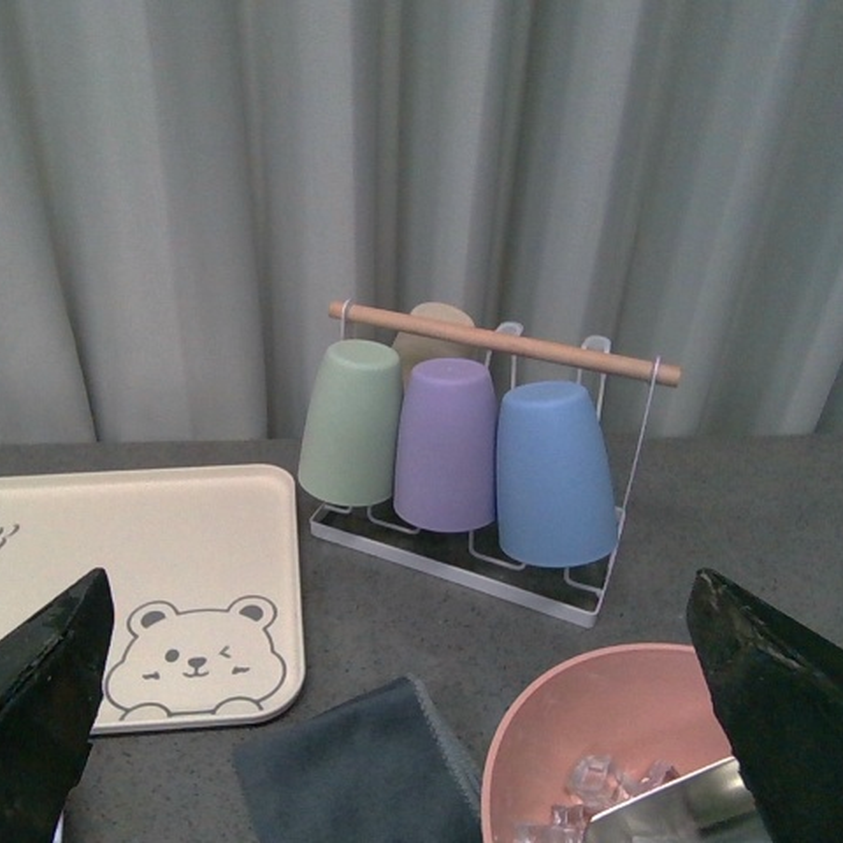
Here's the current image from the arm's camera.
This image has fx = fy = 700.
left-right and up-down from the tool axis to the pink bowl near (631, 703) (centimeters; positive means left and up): [-14.5, -22.8]
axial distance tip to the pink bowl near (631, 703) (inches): 6.3
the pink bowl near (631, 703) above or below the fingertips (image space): below
